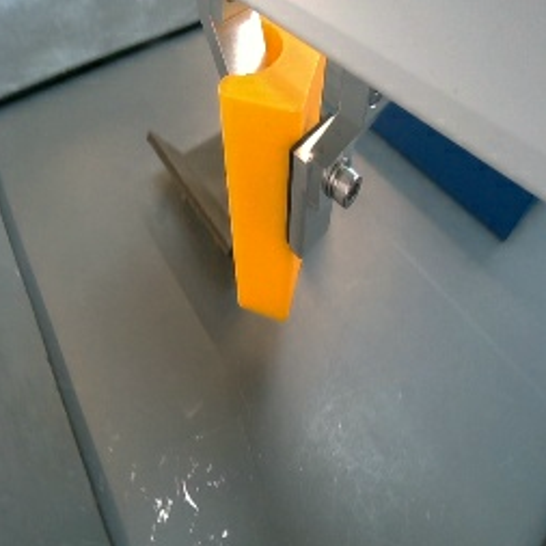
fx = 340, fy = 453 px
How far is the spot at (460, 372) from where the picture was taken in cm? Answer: 23.0 centimeters
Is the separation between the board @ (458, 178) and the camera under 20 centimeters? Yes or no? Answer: No
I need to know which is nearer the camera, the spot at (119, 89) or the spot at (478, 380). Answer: The spot at (478, 380)
